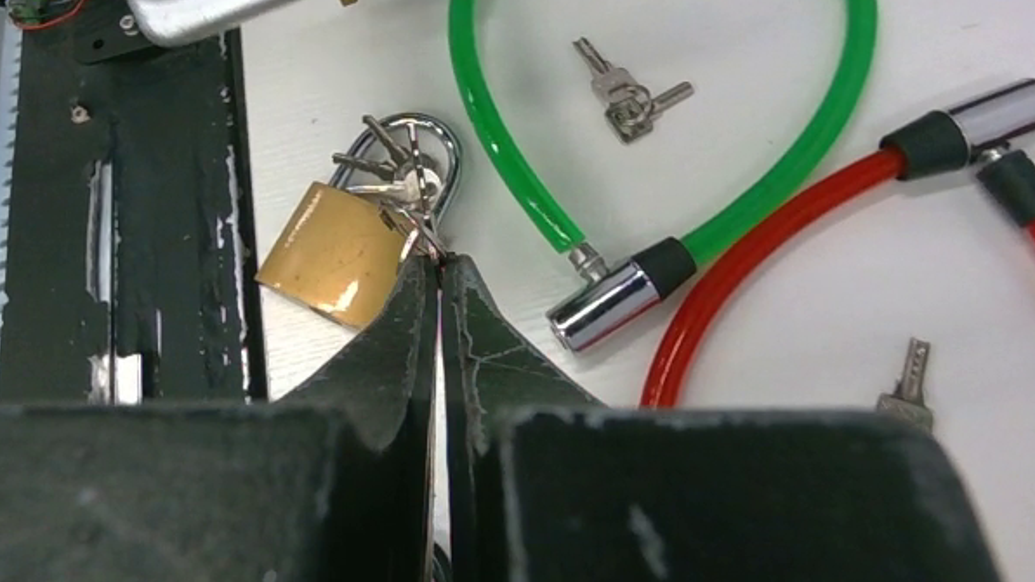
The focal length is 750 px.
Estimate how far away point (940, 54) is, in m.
0.319
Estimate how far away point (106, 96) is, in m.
0.380
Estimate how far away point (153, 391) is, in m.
0.315
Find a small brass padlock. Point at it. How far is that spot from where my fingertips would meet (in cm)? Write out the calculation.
Where the fingertips would meet: pixel (441, 269), depth ≈ 15.0 cm
Small brass padlock: pixel (332, 261), depth ≈ 30.8 cm
Forward = object depth - fingertip depth = 30.8 - 15.0 = 15.8 cm
Right of the fingertips ≈ -4.6 cm
Down from the fingertips ≈ 1.5 cm
Straight-line distance = √(forward² + right² + down²) = √(15.8² + (-4.6)² + 1.5²) = 16.5 cm
